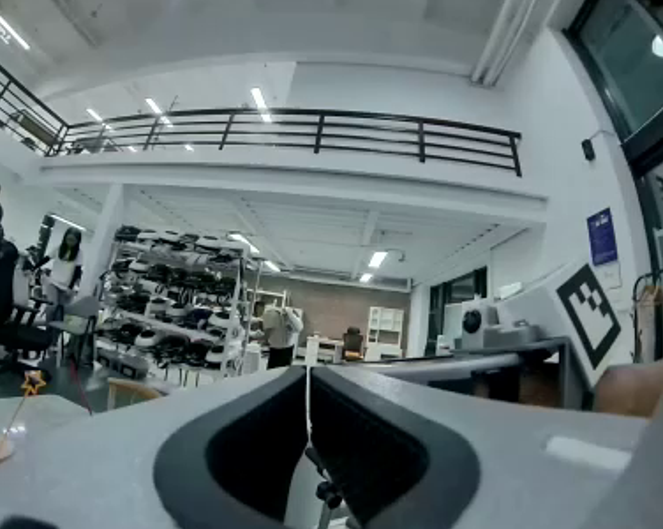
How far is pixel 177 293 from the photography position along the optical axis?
2804 millimetres

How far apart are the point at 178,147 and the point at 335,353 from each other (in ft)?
20.130

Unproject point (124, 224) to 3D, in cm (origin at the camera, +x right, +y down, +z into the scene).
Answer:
(-293.9, -51.4, 311.8)

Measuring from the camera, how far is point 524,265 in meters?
3.153

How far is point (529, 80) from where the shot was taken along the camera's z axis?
2.718m

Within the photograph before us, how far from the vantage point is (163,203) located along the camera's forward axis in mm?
4346

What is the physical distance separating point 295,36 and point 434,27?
2.316m

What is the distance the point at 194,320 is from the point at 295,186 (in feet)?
6.157

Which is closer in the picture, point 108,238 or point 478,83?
point 108,238

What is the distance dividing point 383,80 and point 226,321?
4.026 metres

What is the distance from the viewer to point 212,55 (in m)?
3.432

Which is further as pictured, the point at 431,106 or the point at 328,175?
the point at 431,106

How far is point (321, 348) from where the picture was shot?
723.5 cm

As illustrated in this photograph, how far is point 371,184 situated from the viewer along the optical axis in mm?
2799

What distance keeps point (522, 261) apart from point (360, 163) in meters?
2.529

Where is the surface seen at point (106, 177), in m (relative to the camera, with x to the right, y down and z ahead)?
(-3.193, -1.190, 2.904)

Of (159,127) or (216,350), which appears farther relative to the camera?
(159,127)

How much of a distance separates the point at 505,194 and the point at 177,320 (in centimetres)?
405.6

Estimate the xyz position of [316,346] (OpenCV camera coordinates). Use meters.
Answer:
(-0.392, 2.262, 7.212)

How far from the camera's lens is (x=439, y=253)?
503.5 cm

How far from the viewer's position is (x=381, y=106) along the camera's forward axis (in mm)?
3383
